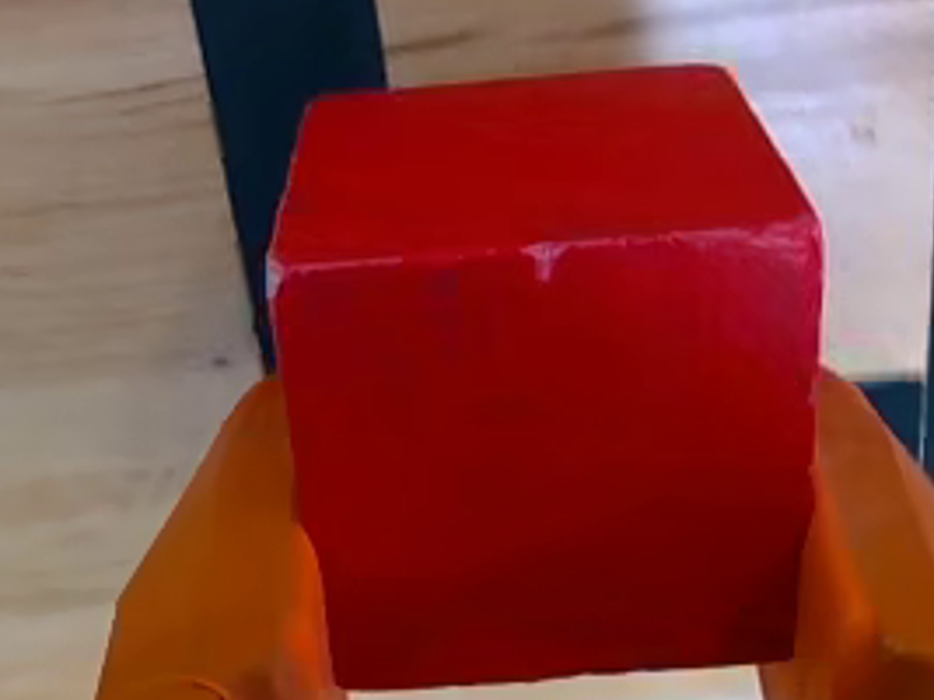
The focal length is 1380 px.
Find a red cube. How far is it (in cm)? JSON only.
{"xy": [547, 288], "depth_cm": 10.2}
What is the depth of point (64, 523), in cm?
17.6
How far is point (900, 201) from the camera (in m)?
0.162
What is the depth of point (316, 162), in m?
0.119
